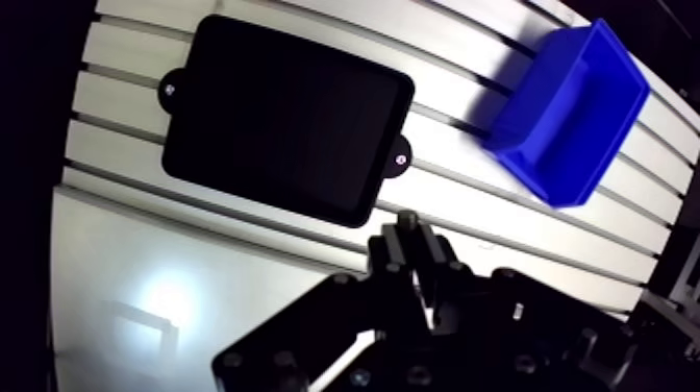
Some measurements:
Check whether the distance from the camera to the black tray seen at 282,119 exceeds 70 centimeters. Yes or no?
no
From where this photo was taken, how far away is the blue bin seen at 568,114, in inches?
15.0 inches
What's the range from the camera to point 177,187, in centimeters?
36.3 centimeters
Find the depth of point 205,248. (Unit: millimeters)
373 millimeters
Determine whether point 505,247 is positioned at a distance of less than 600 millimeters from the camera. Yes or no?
yes
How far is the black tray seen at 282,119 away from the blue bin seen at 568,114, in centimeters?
30.6 centimeters
